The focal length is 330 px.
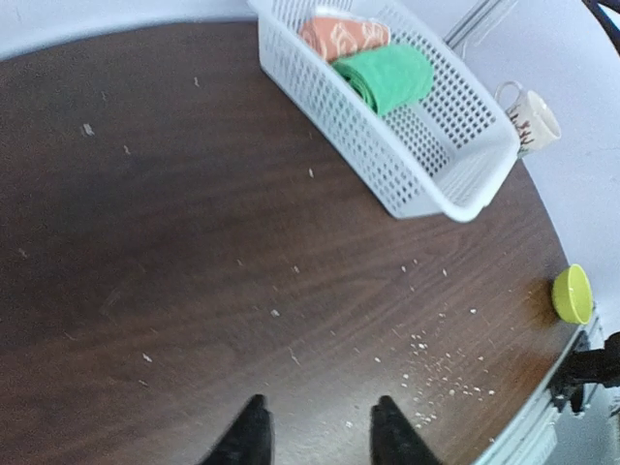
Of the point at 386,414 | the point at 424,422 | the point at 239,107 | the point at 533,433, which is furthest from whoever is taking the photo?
the point at 533,433

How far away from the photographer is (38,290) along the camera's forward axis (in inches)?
8.19

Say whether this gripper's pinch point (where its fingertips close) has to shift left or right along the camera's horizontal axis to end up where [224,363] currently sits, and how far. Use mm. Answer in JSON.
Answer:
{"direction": "left", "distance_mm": 82}

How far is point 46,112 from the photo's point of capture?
0.250 metres

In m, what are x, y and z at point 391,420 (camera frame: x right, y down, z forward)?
(0.019, 0.047, 0.075)

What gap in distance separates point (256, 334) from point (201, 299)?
57 millimetres

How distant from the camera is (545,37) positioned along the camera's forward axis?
49.7 cm

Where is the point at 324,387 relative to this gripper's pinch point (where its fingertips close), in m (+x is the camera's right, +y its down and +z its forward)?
(0.004, 0.083, 0.193)

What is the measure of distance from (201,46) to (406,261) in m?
0.380

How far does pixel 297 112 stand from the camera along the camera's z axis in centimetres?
37.9

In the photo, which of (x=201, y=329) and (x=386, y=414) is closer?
(x=386, y=414)

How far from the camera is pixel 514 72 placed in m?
0.594

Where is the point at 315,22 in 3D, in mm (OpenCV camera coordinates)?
(-4, -276, 347)

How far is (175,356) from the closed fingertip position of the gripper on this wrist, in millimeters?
198

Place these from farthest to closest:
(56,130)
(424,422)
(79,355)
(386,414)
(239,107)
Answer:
(239,107)
(424,422)
(56,130)
(79,355)
(386,414)

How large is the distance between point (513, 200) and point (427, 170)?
222 mm

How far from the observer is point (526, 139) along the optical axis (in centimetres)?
43.2

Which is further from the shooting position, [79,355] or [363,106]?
[363,106]

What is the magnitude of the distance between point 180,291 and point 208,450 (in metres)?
0.142

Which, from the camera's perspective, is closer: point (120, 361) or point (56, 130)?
point (120, 361)

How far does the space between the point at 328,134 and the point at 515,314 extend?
1.247ft

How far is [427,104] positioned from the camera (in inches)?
17.99

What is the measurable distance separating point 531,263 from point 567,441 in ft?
1.161

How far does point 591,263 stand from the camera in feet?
1.762

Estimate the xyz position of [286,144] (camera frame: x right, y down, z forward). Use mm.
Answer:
(-36, -110, 356)

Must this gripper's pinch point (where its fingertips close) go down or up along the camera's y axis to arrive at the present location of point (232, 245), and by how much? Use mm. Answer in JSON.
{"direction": "up", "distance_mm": 50}

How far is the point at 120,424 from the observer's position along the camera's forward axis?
0.205 meters
